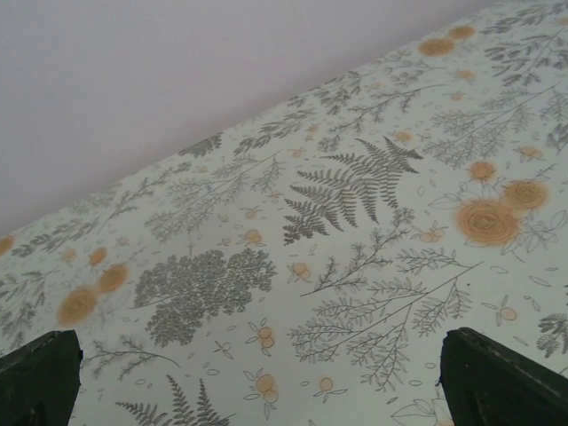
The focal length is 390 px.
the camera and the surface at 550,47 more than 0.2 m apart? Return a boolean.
true
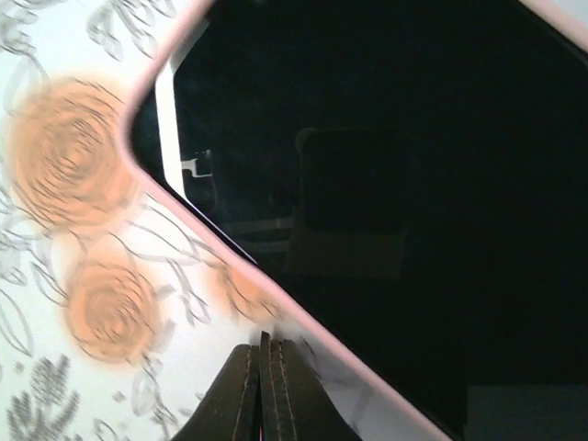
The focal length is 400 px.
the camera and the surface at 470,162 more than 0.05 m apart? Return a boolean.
true
